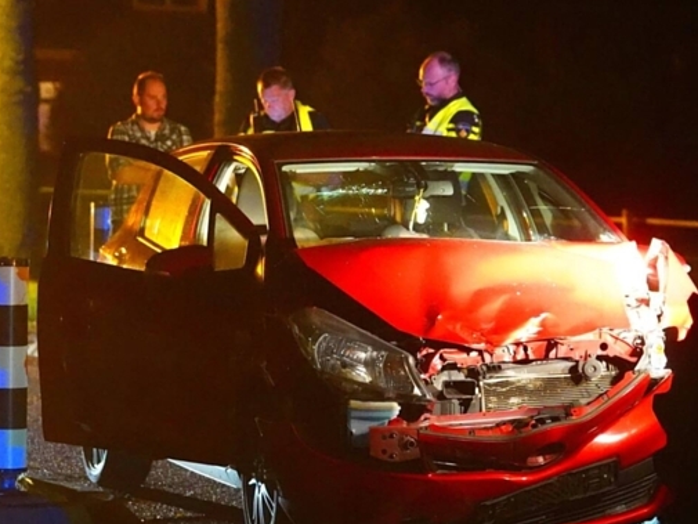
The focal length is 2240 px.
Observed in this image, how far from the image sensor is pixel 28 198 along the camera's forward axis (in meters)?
26.8

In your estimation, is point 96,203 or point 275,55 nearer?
point 96,203

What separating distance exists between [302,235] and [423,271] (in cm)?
72

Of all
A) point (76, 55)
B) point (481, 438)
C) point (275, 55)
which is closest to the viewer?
point (481, 438)

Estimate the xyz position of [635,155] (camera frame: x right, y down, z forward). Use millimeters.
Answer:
(5813, -2164, 45370)

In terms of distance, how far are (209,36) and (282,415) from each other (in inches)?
1735

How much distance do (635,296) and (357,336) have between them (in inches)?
45.1

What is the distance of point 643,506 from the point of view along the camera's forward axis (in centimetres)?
805

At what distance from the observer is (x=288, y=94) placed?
12.6 metres

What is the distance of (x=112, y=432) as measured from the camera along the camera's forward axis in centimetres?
933

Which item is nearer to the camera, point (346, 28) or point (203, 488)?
point (203, 488)

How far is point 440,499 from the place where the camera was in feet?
25.4

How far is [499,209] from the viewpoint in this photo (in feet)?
30.8

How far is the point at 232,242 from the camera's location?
357 inches

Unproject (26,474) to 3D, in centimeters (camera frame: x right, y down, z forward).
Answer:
(-151, 100, 1053)

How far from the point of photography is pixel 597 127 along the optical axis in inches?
1707

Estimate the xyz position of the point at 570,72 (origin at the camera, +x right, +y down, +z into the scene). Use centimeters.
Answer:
(414, -355, 4185)

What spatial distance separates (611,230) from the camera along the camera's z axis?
916cm

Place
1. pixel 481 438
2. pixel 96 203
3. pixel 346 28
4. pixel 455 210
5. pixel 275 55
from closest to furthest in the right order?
pixel 481 438 → pixel 455 210 → pixel 96 203 → pixel 275 55 → pixel 346 28

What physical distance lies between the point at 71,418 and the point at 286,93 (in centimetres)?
356

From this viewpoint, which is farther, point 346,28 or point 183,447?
point 346,28

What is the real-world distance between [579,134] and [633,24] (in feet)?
18.8

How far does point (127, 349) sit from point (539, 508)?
2116 mm
